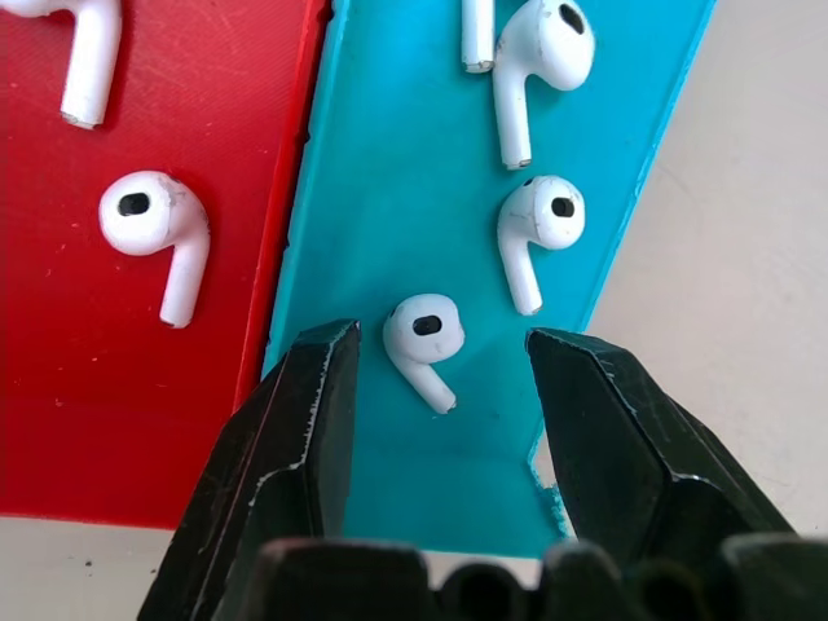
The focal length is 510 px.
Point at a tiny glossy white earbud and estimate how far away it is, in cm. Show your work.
Position in the image: (150, 212)
Edges: (123, 177), (198, 286)
Size in pixels = √((198 − 123)² + (286 − 177)²) = 132 px
True size ≈ 2.4 cm
Depth = focal length × true size ÷ size in pixels = 510 × 2.4 ÷ 132 = 9.3 cm
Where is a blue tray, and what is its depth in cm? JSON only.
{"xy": [404, 181], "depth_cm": 10.7}
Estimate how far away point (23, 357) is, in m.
0.105
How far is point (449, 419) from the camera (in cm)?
12.5
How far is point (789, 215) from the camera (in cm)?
13.7
